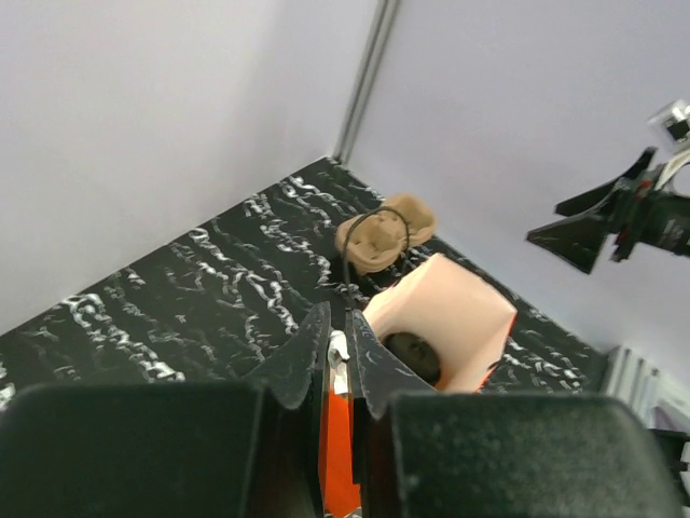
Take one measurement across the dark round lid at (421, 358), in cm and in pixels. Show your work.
Real size: about 7.8 cm
Endpoints: (393, 334), (440, 374)
Size in the image = sqrt((440 - 393)^2 + (374 - 334)^2) = 62 px
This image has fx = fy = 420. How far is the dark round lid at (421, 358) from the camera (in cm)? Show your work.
Distance from the camera = focal length * real size / size in the image = 420 * 7.8 / 62 = 52.8 cm
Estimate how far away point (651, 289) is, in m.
0.759
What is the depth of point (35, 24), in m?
0.369
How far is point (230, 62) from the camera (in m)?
0.576
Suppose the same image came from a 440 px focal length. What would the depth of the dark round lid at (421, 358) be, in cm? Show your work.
Distance from the camera = focal length * real size / size in the image = 440 * 7.8 / 62 = 55.4 cm
